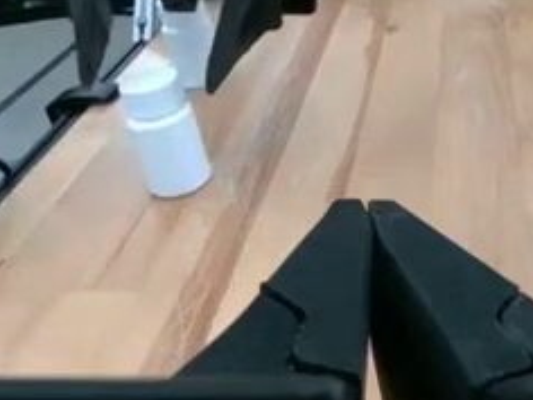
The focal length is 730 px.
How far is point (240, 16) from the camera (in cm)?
42.4
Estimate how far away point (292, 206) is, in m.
0.400
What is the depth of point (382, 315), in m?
0.087
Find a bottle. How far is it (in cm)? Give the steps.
Pixel: (163, 129)
Opposite edges: (132, 134), (192, 113)
Apparent span = √((192 - 132)² + (134 - 113)²) = 64 px
Real span ≈ 3.5 cm
Depth = focal length × real span / apparent span = 730 × 3.5 / 64 = 39.9 cm
